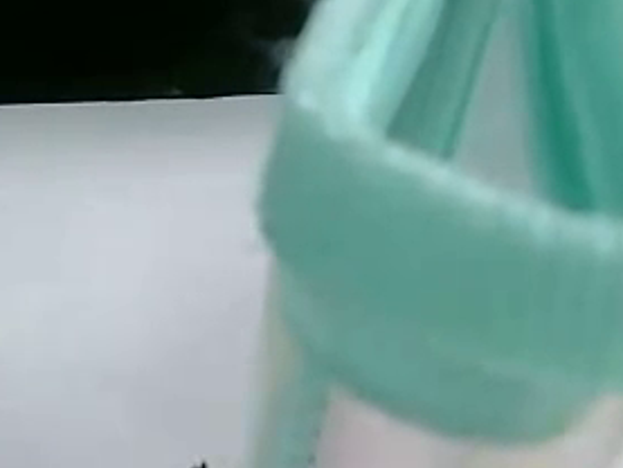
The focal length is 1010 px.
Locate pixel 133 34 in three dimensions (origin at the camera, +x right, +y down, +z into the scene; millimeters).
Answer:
(-109, -121, 625)

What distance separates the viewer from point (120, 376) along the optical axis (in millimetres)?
339

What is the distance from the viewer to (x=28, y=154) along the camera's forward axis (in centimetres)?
44.1

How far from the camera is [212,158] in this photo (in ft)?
1.481

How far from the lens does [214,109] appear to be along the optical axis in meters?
0.485

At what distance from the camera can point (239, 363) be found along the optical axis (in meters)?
0.351

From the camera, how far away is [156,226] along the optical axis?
40.8 centimetres

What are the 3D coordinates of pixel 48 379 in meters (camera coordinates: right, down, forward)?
(-0.089, 0.049, 0.337)

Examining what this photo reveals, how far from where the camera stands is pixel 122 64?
63.9 centimetres

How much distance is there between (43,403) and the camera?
32.7 centimetres

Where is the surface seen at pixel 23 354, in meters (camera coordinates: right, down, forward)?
(-0.099, 0.041, 0.345)

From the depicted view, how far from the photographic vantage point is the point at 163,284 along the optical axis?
38.1cm
